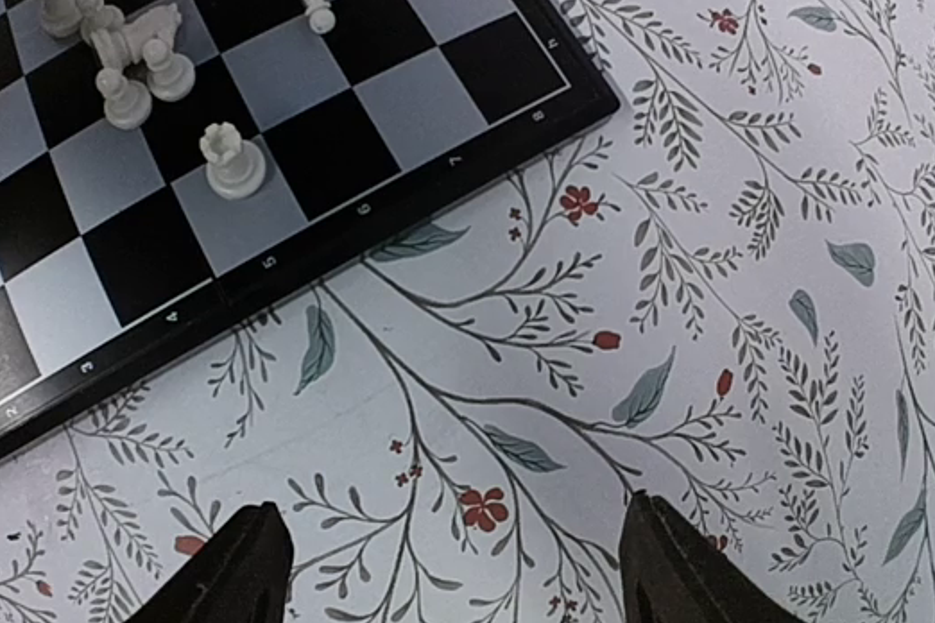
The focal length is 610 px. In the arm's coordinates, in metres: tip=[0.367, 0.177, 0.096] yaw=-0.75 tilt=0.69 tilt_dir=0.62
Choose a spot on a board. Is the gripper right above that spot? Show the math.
Board: at (459, 65)
Where the gripper would land: (405, 457)
Gap right in the image ≈ 0.017 m
Gap up in the image ≈ 0.123 m
Image right, in the arm's axes = (cos(yaw), sin(yaw)) = (cos(-0.75), sin(-0.75)) = (0.732, -0.682)
Image up, in the arm's axes = (-sin(yaw), cos(yaw)) = (0.682, 0.732)
Move = gap right × image right + gap up × image up = 0.017 × (0.732, -0.682) + 0.123 × (0.682, 0.732) = (0.096, 0.078) m
Target = tip + move = (0.367, 0.177) + (0.096, 0.078) = (0.463, 0.255) m
Distance to move = √(0.096² + 0.078²) = 0.124 m
Lined up (within 0.02 m)? 0.124 ≥ 0.02, so no
